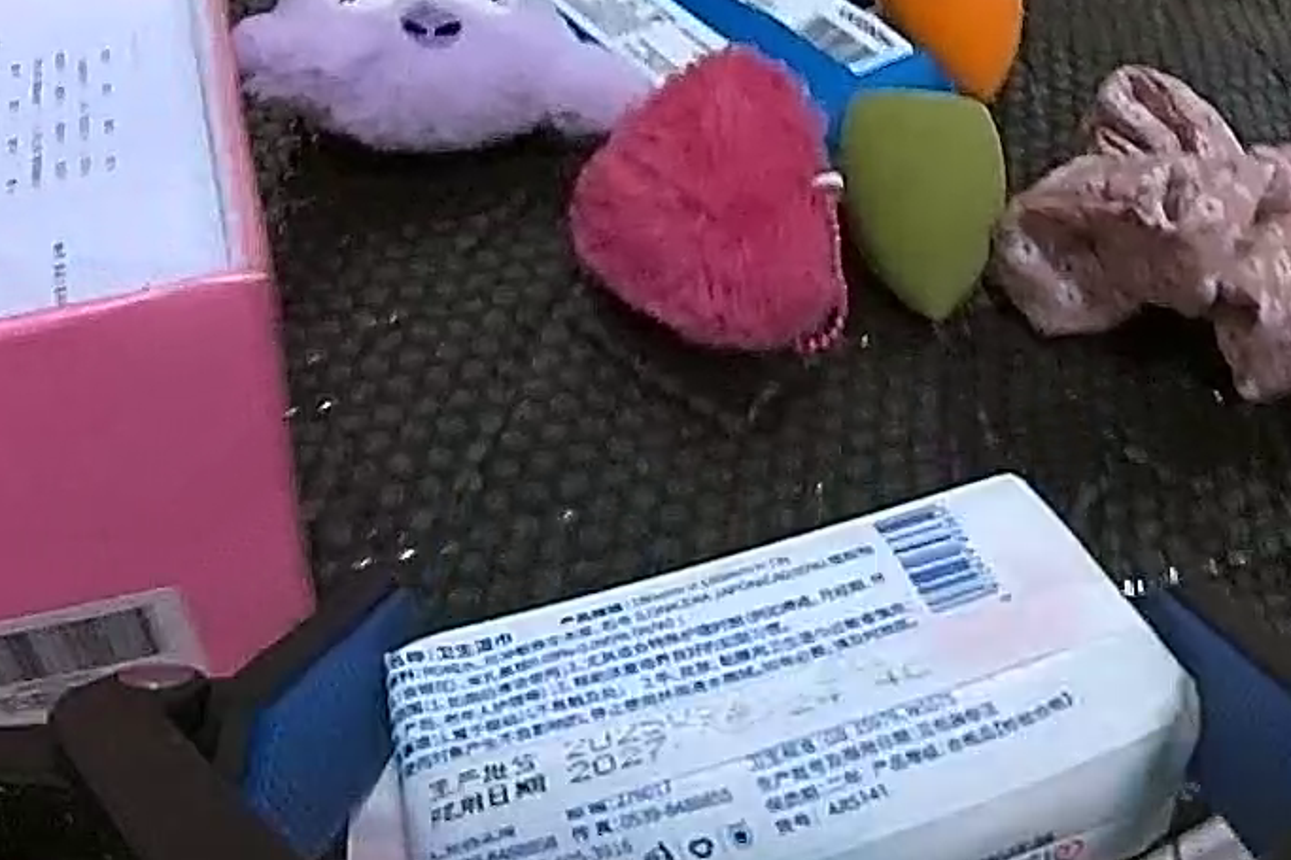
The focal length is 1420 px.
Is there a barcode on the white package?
Yes, there is.
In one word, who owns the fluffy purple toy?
Unknown
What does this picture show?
A gripper is around a white printed package on a dark textured surface, with a pink box, a fluffy purple toy, a fuzzy red heart-like item, green and orange sponges, and a pinkish bunched fabric item nearby.
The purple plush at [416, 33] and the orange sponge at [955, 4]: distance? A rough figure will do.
around 148 millimeters
